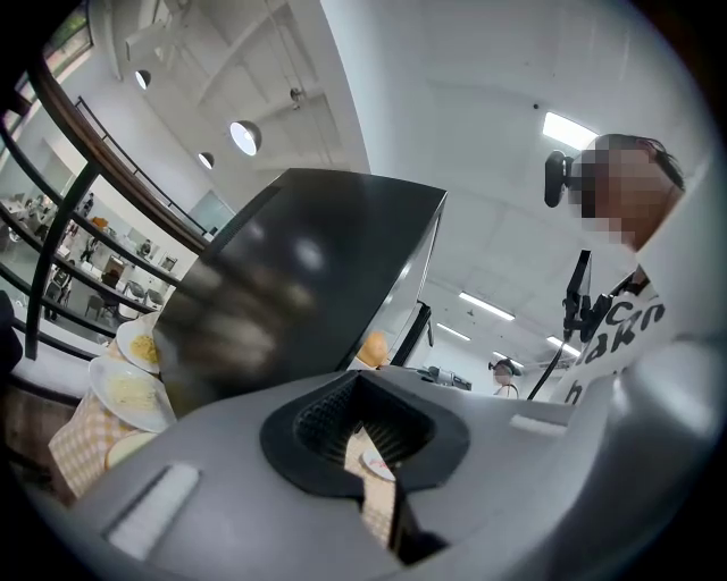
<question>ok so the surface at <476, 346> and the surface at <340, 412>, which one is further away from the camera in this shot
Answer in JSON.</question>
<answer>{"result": "surface at <476, 346>"}</answer>
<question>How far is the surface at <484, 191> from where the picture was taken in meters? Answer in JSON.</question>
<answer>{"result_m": 2.02}</answer>
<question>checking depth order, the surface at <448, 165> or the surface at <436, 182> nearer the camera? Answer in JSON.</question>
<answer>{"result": "surface at <448, 165>"}</answer>
